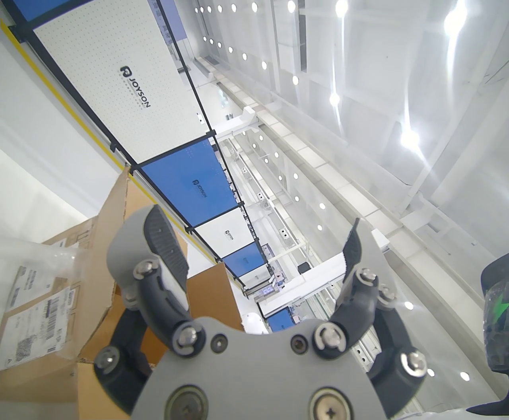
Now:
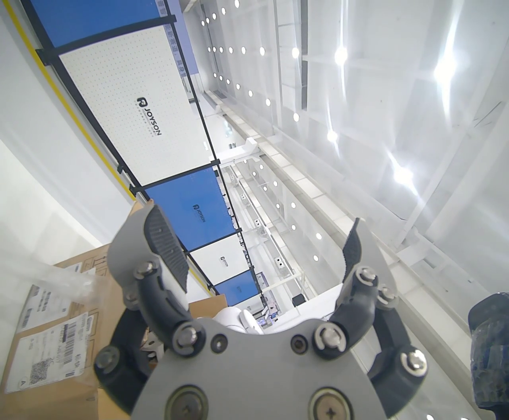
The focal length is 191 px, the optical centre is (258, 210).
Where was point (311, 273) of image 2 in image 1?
[316, 242]
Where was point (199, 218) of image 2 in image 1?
[200, 194]
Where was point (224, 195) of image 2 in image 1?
[224, 169]
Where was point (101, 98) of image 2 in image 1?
[83, 71]
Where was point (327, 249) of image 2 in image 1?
[331, 218]
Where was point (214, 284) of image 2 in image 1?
[221, 257]
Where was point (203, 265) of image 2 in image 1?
[209, 239]
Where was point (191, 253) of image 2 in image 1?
[196, 228]
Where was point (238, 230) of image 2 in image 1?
[241, 203]
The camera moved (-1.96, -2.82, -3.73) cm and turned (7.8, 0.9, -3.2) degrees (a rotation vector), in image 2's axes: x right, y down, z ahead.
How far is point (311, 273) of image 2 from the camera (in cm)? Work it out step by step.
Match in image 1: (316, 242)
Lens distortion: small
With the camera's turn undone = (316, 242) rotated by (-7.8, -0.9, 3.2) degrees = (312, 273)
Shift in x = 312 - 311 = 1 px, too small to triangulate
Depth ≈ 684.7 cm
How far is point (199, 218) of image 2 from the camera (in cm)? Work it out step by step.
Match in image 1: (200, 194)
Lens distortion: small
With the camera's turn undone = (200, 194) rotated by (-7.8, -0.9, 3.2) degrees = (197, 217)
Shift in x = 197 - 199 = -2 px, too small to triangulate
Depth ≈ 316.0 cm
